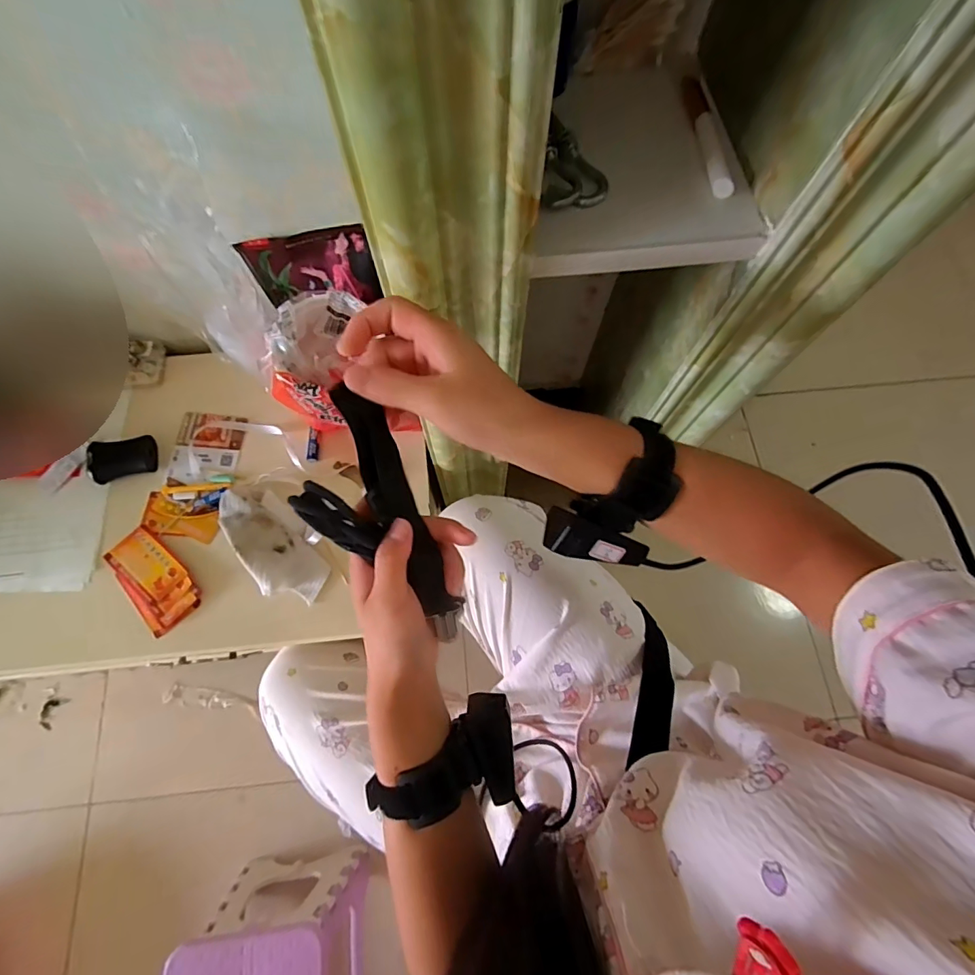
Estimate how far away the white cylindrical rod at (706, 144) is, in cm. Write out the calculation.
Edge pixels: (687, 75), (727, 198)
Real span: about 9.4 cm
Span in the image = sqrt((727 - 687)^2 + (198 - 75)^2) = 129 px
Focal length: about 470 px
Depth = focal length * real span / span in the image = 470 * 9.4 / 129 = 34.2 cm
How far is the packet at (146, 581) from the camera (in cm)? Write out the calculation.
Edge pixels: (126, 536), (184, 619)
Real span: about 11.7 cm
Span in the image = sqrt((184 - 126)^2 + (619 - 536)^2) = 101 px
Depth = focal length * real span / span in the image = 470 * 11.7 / 101 = 54.4 cm
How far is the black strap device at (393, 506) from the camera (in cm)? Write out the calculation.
Edge pixels: (343, 384), (445, 640)
Real span: about 17.5 cm
Span in the image = sqrt((445 - 343)^2 + (640 - 384)^2) = 276 px
Depth = focal length * real span / span in the image = 470 * 17.5 / 276 = 29.8 cm
